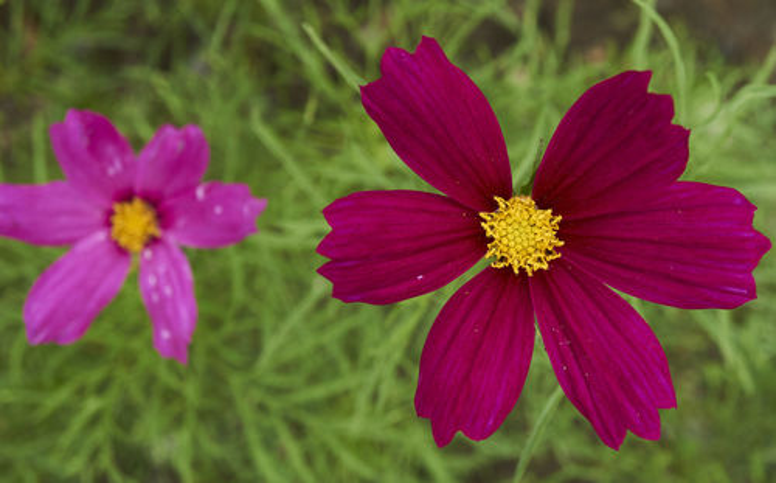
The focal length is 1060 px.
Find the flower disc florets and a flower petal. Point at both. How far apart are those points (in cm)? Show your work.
Flower disc florets: pixel (522, 235), depth ≈ 17.8 cm
Flower petal: pixel (674, 247), depth ≈ 17.3 cm
Offset across the image ≈ 2.4 cm
Depth offset = 17.8 − 17.3 = 0.5 cm
Straight-line distance = √(offset across the image² + depth offset²) = √(2.4² + 0.5²) = 2.5 cm
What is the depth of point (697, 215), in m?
0.17
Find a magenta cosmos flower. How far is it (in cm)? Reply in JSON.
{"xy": [539, 246], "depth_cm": 18.0}
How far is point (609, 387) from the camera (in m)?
0.17
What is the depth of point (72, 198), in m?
0.22
